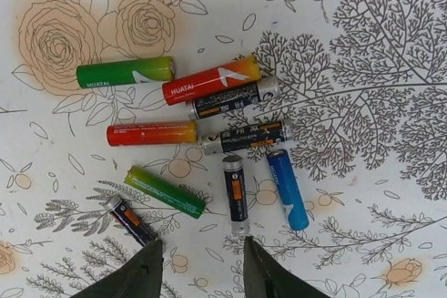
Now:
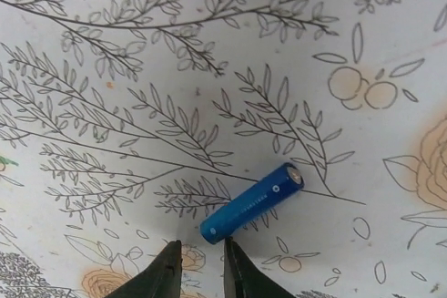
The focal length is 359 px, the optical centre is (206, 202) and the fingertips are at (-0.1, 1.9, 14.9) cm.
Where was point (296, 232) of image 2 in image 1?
[7, 150]
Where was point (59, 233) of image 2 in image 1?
out of view
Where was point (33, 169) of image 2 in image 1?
out of view
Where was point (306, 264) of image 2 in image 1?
[31, 177]
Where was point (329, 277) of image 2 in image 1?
[52, 182]
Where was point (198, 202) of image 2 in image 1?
out of view
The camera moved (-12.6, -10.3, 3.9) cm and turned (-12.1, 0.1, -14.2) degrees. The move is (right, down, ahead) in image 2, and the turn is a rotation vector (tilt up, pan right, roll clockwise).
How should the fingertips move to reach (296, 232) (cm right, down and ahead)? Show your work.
Match in image 1: (7, 150)
Lens distortion: small
Corrected for the turn = (7, 150) rotated by (12.1, -0.1, 14.2) degrees = (22, 17)
Parallax in x = 22 - 296 = -274 px
Pixels from centre = 22 - 206 = -184 px
Depth = (focal length · move right - pixels from centre · move ahead) / parallax = (359 · (-12.6) - (-184) · 3.9) / (-274) = (-4523.4 - (-717.6)) / (-274) = -3805.8 / (-274) = 13.9 cm
Right of the camera = (x - centre x) · depth / focal length = (296 - 206) · 13.9 / 359 = 3.5 cm
Down from the camera = (y - centre y) · depth / focal length = (232 - 202) · 13.9 / 359 = 1.2 cm
From the fingertips = (right, down, depth) - fingertips = (3.5, 1.2, 13.9) - (-0.1, 1.9, 14.9) = (3.6, -0.7, -1.0) cm
Would the fingertips close on that exact spot? maybe
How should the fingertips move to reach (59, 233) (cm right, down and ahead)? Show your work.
Match in image 1: out of view, so can't triangulate
Estimated depth ≈ 17.2 cm
Right of the camera = (x - centre x) · depth / focal length = (59 - 206) · 17.2 / 359 = -7.0 cm
Down from the camera = (y - centre y) · depth / focal length = (233 - 202) · 17.2 / 359 = 1.5 cm
From the fingertips = (right, down, depth) - fingertips = (-7.0, 1.5, 17.2) - (-0.1, 1.9, 14.9) = (-6.9, -0.4, 2.3) cm
Would the fingertips close on that exact spot? no
